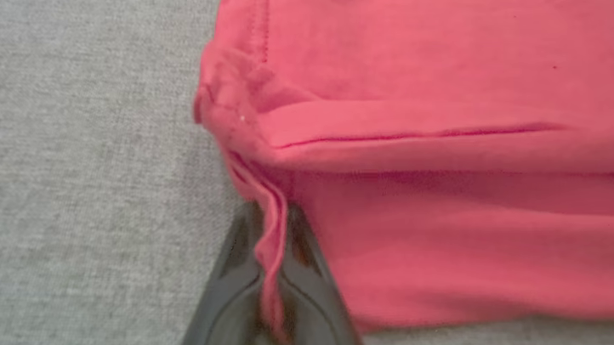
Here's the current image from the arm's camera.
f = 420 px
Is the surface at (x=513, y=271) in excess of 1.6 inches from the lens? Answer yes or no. Yes.
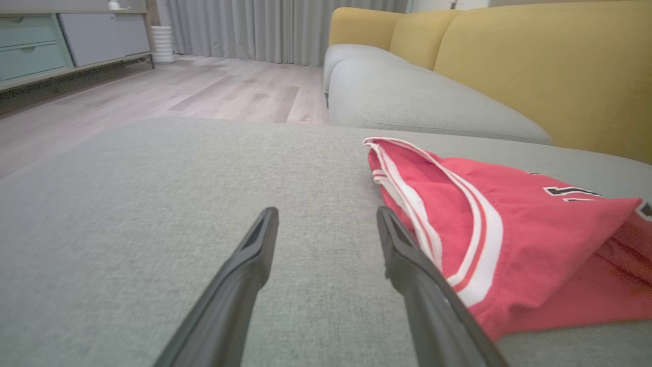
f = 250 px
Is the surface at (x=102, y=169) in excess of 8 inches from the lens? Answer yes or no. Yes.
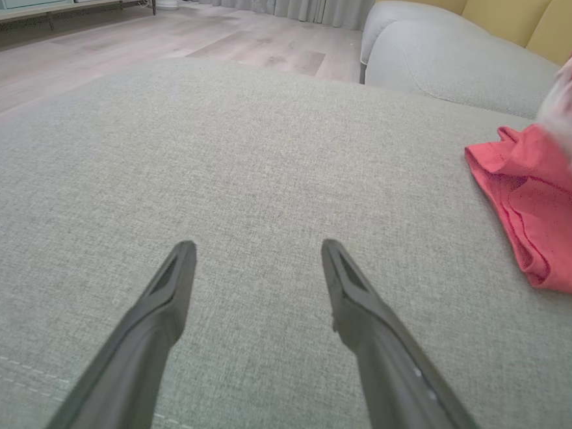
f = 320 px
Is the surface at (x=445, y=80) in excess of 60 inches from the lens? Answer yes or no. No.
